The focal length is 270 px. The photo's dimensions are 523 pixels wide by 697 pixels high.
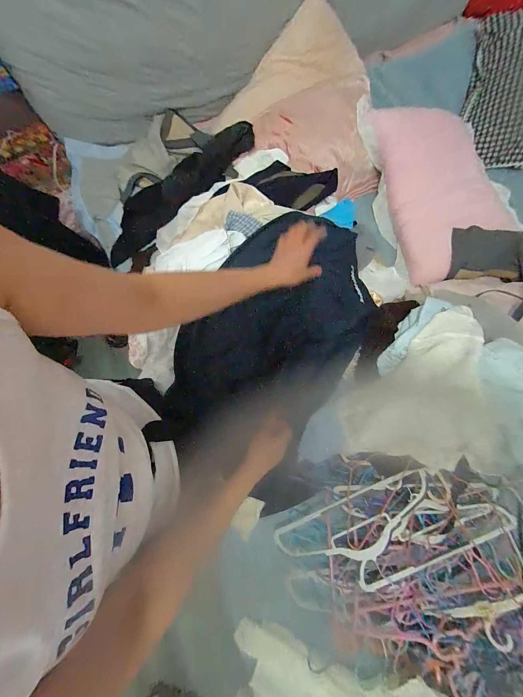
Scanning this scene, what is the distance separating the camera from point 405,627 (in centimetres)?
61.4

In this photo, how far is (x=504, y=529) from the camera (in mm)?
629

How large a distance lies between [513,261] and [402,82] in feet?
3.096

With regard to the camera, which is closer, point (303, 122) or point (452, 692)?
point (452, 692)

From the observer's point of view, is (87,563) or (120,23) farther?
(120,23)

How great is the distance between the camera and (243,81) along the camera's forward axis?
1.040 m

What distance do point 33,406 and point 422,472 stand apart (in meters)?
0.772

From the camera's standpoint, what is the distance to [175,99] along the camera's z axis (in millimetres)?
1031

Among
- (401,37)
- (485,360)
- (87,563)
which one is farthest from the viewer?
(401,37)

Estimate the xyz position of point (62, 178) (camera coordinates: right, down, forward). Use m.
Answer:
(-0.731, -0.633, 0.977)

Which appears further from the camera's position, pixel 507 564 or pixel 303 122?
pixel 303 122

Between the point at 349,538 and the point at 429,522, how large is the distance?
202mm

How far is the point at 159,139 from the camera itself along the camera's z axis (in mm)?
934

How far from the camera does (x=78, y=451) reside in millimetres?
231

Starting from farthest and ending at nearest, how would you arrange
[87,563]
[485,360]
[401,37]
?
[401,37], [485,360], [87,563]

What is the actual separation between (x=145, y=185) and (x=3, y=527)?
3.550 feet

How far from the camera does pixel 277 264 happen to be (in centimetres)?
48.8

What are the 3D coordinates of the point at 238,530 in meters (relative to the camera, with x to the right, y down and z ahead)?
(-0.058, 0.471, 0.713)

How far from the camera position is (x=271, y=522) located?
0.724 meters

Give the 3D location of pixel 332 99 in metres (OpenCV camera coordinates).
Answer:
(0.261, -0.904, 0.931)

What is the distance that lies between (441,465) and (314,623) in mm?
469

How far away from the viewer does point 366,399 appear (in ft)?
2.234

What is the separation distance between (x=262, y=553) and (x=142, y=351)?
64.8 cm
